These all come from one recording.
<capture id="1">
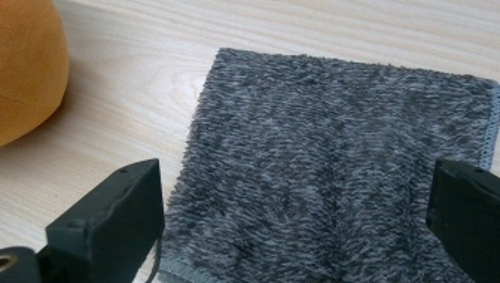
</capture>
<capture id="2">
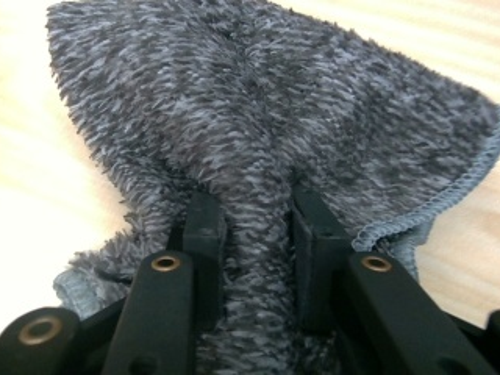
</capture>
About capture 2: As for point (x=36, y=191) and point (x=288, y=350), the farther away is point (x=36, y=191).
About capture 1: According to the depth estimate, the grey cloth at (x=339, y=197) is 6 inches from the camera.
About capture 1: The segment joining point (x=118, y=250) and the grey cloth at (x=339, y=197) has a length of 4 inches.
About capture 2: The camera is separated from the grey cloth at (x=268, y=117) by 4 inches.
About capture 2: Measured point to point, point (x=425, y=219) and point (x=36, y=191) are 5 inches apart.
